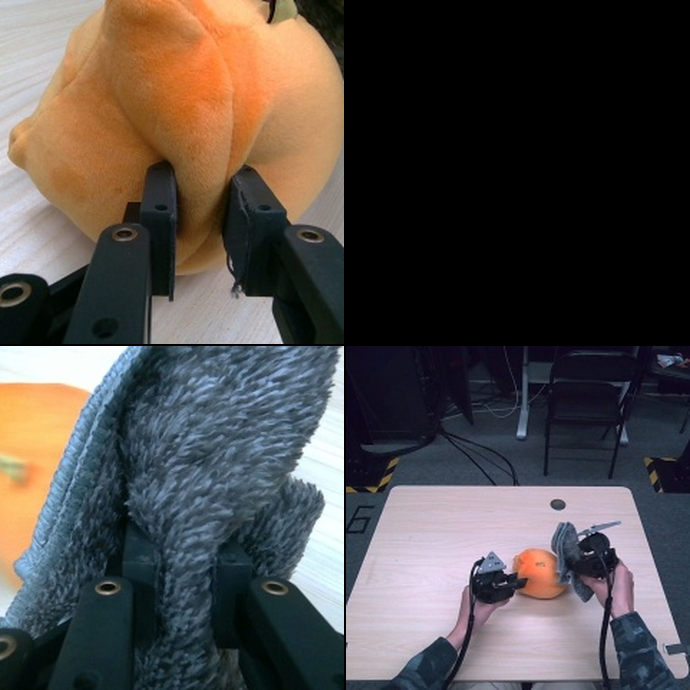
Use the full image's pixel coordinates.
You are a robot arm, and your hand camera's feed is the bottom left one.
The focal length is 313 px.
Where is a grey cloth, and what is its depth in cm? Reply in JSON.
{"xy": [209, 468], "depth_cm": 7.5}
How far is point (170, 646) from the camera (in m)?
0.078
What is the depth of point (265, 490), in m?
0.075
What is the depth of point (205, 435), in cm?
7.4
